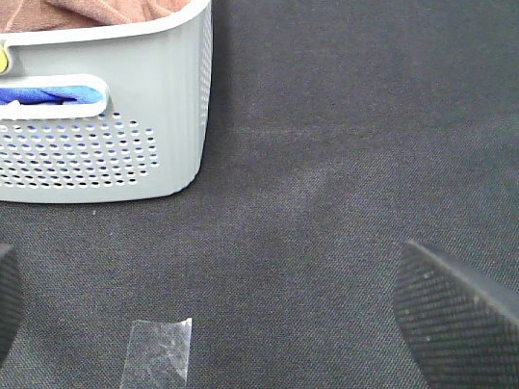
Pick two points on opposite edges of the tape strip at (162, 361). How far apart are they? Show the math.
Physical size ≈ 4.5 cm
Edges: (126, 359), (189, 363)
Apparent size = √((189 - 126)² + (363 - 359)²) = 63 px
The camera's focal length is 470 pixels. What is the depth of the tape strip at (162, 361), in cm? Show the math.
Depth = focal length × physical size / apparent size = 470 × 4.5 / 63 = 33.6 cm
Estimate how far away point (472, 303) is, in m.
0.09
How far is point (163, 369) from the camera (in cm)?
33.7
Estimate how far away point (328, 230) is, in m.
0.41
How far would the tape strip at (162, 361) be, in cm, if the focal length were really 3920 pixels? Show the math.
Depth = focal length × physical size / apparent size = 3920 × 4.5 / 63 = 280.0 cm
